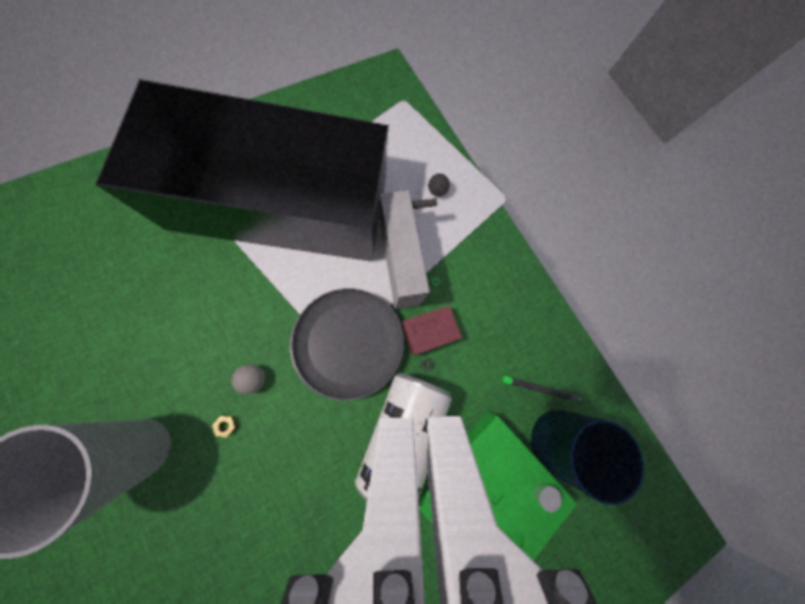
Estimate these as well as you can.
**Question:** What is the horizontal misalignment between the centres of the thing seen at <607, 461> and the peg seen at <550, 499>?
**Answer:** Roughly 6.2 cm

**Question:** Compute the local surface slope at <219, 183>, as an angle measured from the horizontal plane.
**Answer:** Roughly 0°

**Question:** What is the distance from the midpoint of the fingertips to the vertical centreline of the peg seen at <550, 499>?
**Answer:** Roughly 20.5 cm

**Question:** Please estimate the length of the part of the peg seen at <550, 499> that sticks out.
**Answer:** Roughly 1.2 cm

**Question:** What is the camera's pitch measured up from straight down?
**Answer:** Roughly 14°

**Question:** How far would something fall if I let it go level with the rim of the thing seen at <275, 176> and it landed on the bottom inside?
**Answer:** Roughly 9.3 cm

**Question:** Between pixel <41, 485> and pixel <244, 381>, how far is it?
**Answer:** Roughly 17.0 cm

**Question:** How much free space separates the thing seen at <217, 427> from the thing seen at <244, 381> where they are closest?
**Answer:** Roughly 2.9 cm

